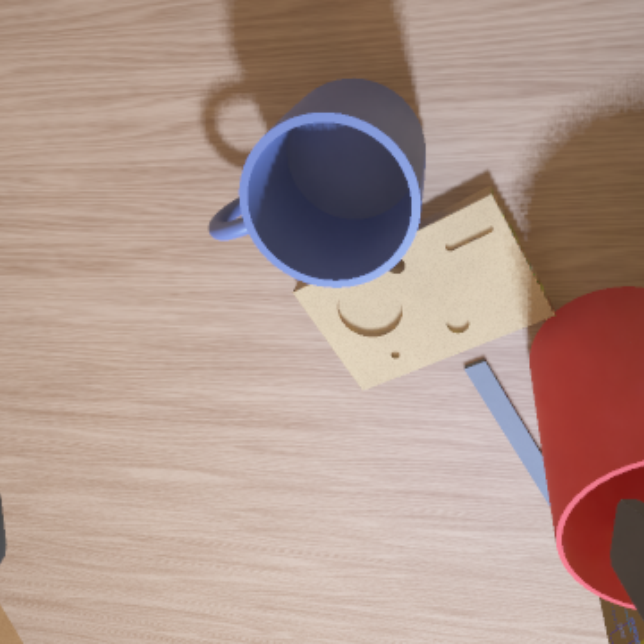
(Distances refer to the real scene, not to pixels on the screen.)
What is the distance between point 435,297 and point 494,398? 9.8 centimeters
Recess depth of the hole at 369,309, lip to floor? 0.5 centimeters
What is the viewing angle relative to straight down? 34 degrees
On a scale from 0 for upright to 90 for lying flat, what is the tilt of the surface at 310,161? 90 degrees
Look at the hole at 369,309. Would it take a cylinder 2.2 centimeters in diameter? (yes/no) yes
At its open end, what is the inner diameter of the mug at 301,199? 8.2 centimeters
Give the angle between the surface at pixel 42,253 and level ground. 0 degrees
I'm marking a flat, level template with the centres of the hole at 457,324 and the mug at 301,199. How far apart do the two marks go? 12.8 centimeters
